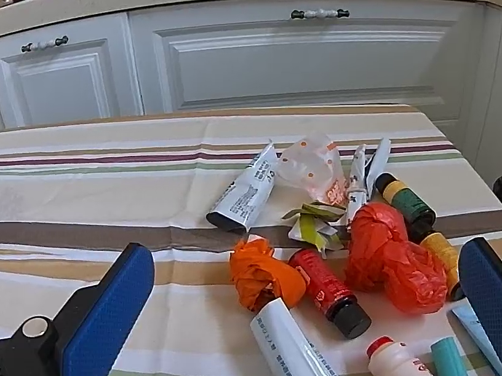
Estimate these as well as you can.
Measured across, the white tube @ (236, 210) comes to 34 mm.
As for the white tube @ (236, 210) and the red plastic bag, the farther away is the white tube.
